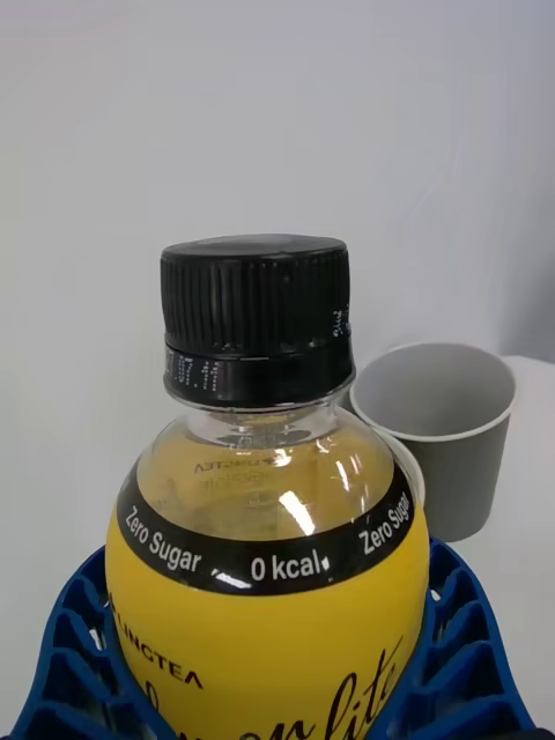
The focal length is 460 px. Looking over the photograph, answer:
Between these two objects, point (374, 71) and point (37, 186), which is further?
point (374, 71)

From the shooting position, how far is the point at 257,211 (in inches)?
18.64

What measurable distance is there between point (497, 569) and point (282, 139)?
595 mm

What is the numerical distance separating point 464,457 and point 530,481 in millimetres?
251

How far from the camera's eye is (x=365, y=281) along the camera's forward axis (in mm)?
606

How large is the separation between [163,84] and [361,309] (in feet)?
1.141

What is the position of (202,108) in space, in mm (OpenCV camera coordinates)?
(-69, -252, 429)

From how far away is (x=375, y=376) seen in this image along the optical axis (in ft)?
2.164

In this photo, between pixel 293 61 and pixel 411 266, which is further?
pixel 411 266

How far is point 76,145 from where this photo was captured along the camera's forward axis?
0.379m

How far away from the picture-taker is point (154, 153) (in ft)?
1.367

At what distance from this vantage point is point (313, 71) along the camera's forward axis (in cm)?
47.5

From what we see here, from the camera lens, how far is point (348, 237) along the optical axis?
1.855 ft

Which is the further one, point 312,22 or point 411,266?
point 411,266

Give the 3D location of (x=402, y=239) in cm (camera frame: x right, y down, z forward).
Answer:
(17.7, -18.5, 63.2)

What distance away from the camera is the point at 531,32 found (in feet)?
2.162

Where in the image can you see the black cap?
(254, 319)

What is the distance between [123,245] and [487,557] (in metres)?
0.601
